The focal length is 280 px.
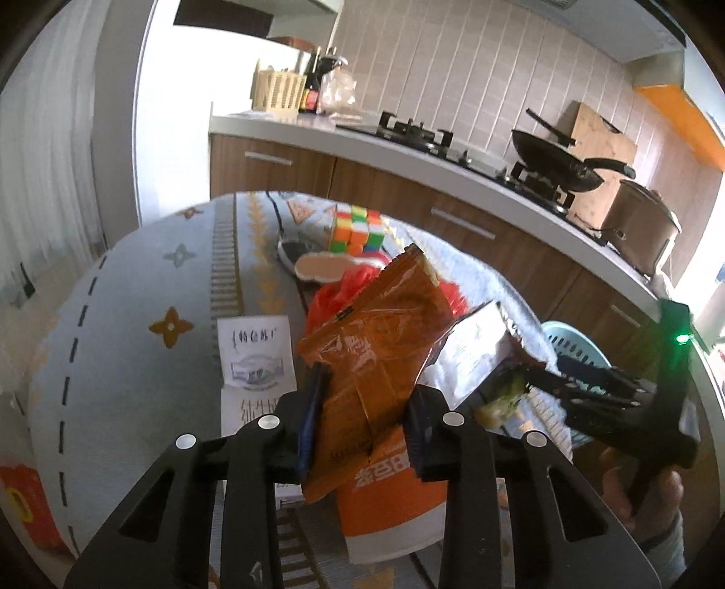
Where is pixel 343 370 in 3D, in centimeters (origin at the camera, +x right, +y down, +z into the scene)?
(-0.7, 2.7, 10.4)

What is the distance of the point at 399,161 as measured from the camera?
19.40 inches

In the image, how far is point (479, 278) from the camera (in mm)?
387

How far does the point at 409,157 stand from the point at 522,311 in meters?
0.347

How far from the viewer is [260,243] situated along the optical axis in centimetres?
30.9

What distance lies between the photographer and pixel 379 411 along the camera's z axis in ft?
0.303

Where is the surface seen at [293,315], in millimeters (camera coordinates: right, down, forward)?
(-62, 14, 249)

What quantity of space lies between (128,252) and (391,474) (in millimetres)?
339

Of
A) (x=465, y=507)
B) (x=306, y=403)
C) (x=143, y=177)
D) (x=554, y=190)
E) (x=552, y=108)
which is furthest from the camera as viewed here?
(x=552, y=108)

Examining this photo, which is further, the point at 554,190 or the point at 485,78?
the point at 485,78

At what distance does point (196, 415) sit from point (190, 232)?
0.760ft

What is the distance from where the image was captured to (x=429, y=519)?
0.329 feet

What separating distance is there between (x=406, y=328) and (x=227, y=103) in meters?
0.830

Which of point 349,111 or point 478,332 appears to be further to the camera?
point 349,111

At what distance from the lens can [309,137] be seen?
521mm

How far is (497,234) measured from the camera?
512 millimetres

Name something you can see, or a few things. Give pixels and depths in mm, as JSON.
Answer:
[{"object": "bench", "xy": [136, 295], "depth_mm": 202}, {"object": "orange snack wrapper", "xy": [376, 345], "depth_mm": 104}]

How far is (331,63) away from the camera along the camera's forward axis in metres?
0.735
